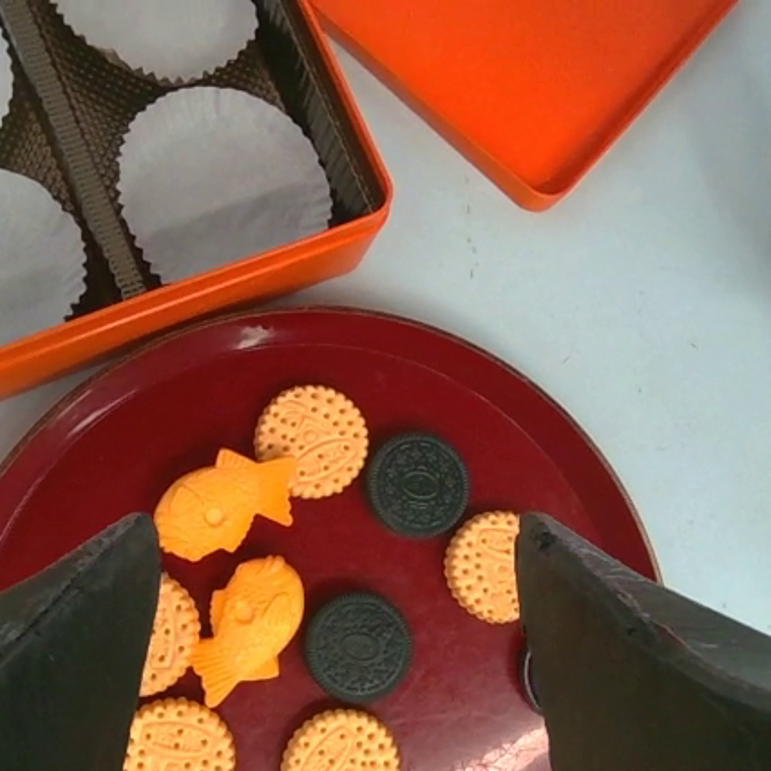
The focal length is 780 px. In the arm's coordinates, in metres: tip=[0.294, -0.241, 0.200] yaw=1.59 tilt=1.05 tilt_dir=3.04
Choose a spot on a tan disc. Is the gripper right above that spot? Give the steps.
Tan disc: at (342, 750)
Where the gripper would land: (254, 548)
Gap right in the picture ≈ 0.036 m
Gap up in the picture ≈ -0.082 m
Picture right, in the arm's axes = (cos(yaw), sin(yaw)) = (cos(1.59), sin(1.59)) = (-0.019, 1.000)
Picture up, in the arm's axes = (-sin(yaw), cos(yaw)) = (-1.000, -0.019)
Move = gap right × picture right + gap up × picture up = 0.036 × (-0.019, 1.000) + (-0.082) × (-1.000, -0.019) = (0.081, 0.038) m
New position = tip + move = (0.294, -0.241) + (0.081, 0.038) = (0.375, -0.203) m
Distance to move = √(0.081² + 0.038²) = 0.089 m
Lined up (within 0.02 m)? 0.089 ≥ 0.02, so no
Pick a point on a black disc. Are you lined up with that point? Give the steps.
Black disc: at (359, 647)
Where the gripper would land: (254, 548)
Gap right in the picture ≈ 0.042 m
Gap up in the picture ≈ -0.041 m
Picture right, in the arm's axes = (cos(yaw), sin(yaw)) = (cos(1.59), sin(1.59)) = (-0.019, 1.000)
Picture up, in the arm's axes = (-sin(yaw), cos(yaw)) = (-1.000, -0.019)
Move = gap right × picture right + gap up × picture up = 0.042 × (-0.019, 1.000) + (-0.041) × (-1.000, -0.019) = (0.040, 0.043) m
New position = tip + move = (0.294, -0.241) + (0.040, 0.043) = (0.334, -0.198) m
Distance to move = √(0.040² + 0.043²) = 0.059 m
Lined up (within 0.02 m)? 0.059 ≥ 0.02, so no
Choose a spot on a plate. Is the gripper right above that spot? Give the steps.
Plate: at (140, 426)
Where the gripper would land: (254, 548)
Gap right in the picture ≈ -0.048 m
Gap up in the picture ≈ 0.050 m
Picture right, in the arm's axes = (cos(yaw), sin(yaw)) = (cos(1.59), sin(1.59)) = (-0.019, 1.000)
Picture up, in the arm's axes = (-sin(yaw), cos(yaw)) = (-1.000, -0.019)
Move = gap right × picture right + gap up × picture up = -0.048 × (-0.019, 1.000) + 0.050 × (-1.000, -0.019) = (-0.049, -0.049) m
New position = tip + move = (0.294, -0.241) + (-0.049, -0.049) = (0.245, -0.290) m
Distance to move = √((-0.049)² + (-0.049)²) = 0.069 m
Lined up (within 0.02 m)? 0.069 ≥ 0.02, so no
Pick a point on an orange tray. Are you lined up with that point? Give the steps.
Orange tray: at (529, 76)
Where the gripper would land: (254, 548)
Gap right in the picture ≈ 0.133 m
Gap up in the picture ≈ 0.232 m
Picture right, in the arm's axes = (cos(yaw), sin(yaw)) = (cos(1.59), sin(1.59)) = (-0.019, 1.000)
Picture up, in the arm's axes = (-sin(yaw), cos(yaw)) = (-1.000, -0.019)
Move = gap right × picture right + gap up × picture up = 0.133 × (-0.019, 1.000) + 0.232 × (-1.000, -0.019) = (-0.235, 0.129) m
New position = tip + move = (0.294, -0.241) + (-0.235, 0.129) = (0.059, -0.112) m
Distance to move = √((-0.235)² + 0.129²) = 0.268 m
Lined up (within 0.02 m)? 0.268 ≥ 0.02, so no
